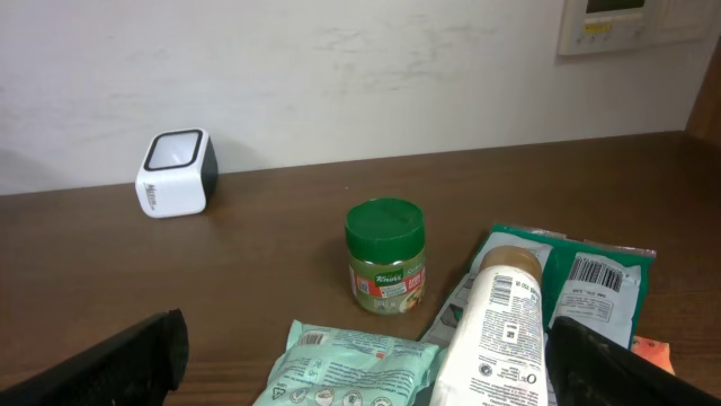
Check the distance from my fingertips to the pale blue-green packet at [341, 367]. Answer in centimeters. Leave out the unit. 16.6
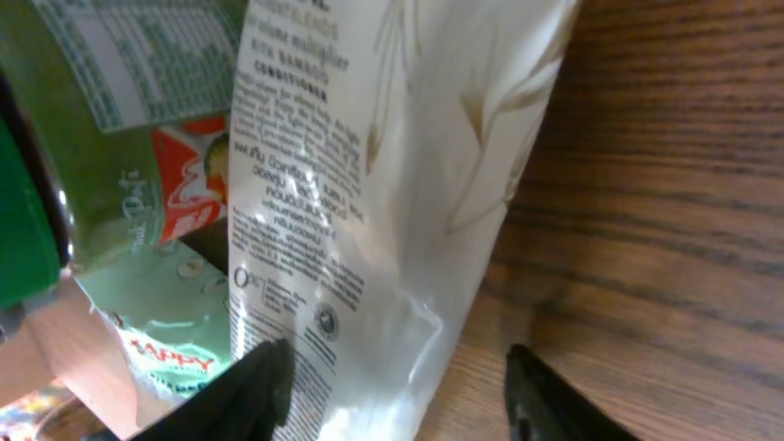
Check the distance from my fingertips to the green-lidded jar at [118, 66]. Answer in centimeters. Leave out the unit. 8.3
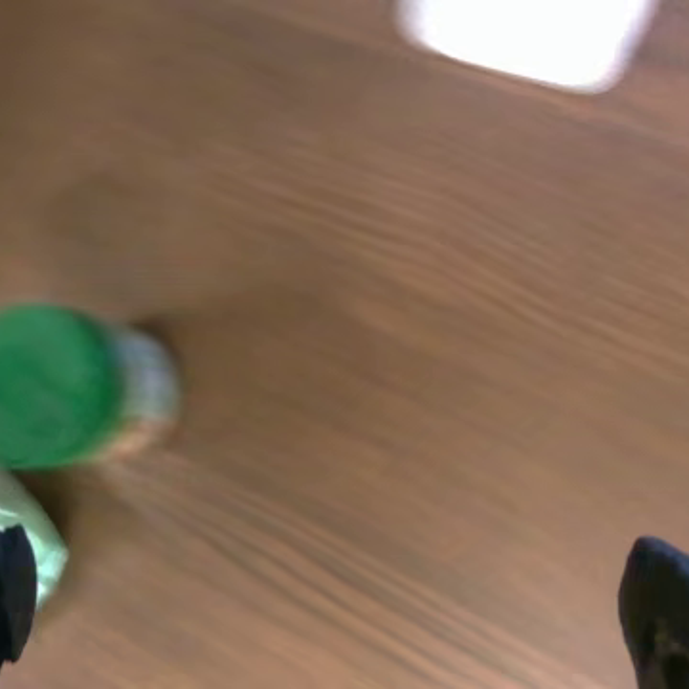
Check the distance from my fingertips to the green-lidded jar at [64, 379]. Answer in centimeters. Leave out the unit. 17.7
